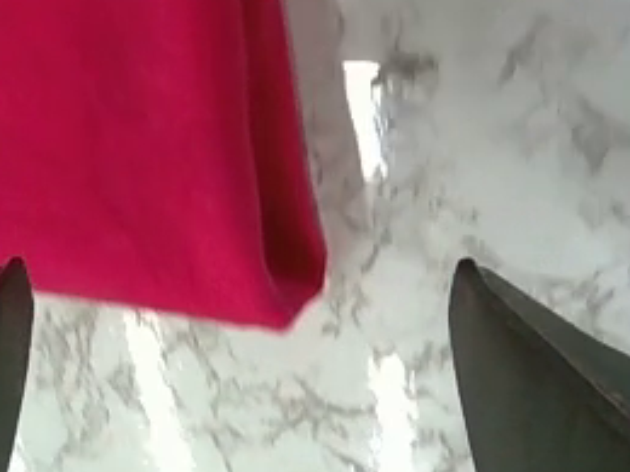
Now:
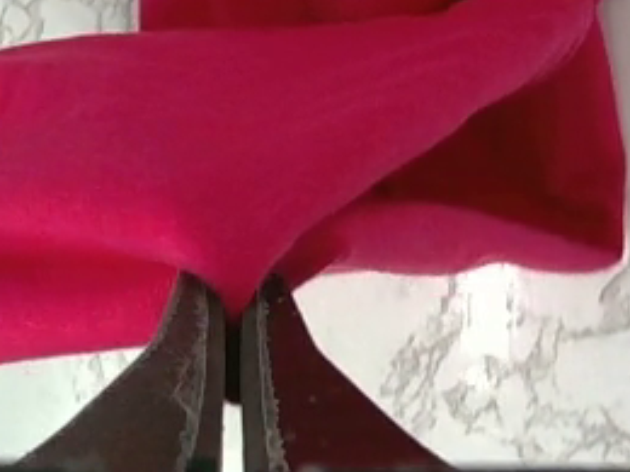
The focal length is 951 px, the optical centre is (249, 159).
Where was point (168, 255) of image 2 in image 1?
moved
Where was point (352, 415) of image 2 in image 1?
on the gripper
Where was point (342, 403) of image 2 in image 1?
on the gripper
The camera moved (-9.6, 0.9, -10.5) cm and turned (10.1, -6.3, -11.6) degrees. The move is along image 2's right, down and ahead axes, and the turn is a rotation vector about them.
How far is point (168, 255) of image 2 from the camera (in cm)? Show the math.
In image 1: it moved, so can't triangulate
Estimated depth ≈ 14.7 cm
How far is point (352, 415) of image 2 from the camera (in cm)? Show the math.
In image 1: it moves with the camera, so can't triangulate
Estimated depth ≈ 8.8 cm
